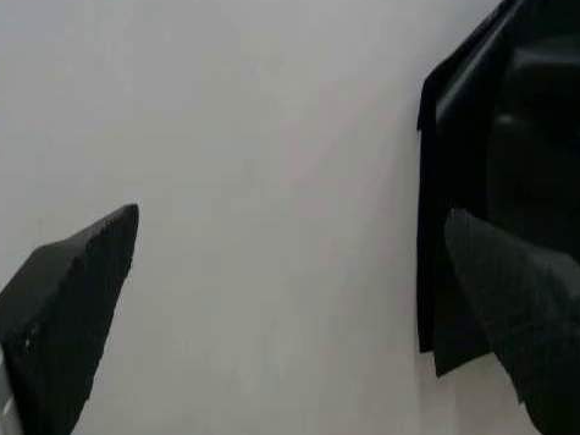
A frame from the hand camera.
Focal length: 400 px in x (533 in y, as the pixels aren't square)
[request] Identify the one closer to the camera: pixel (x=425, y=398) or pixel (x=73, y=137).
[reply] Pixel (x=73, y=137).
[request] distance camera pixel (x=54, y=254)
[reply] 8.7 cm.
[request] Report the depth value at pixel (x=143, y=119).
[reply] 47.4 cm.
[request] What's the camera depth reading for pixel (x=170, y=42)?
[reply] 45.9 cm.
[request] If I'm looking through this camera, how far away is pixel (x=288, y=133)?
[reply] 49.0 cm.
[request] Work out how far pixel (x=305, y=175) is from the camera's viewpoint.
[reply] 50.1 cm.
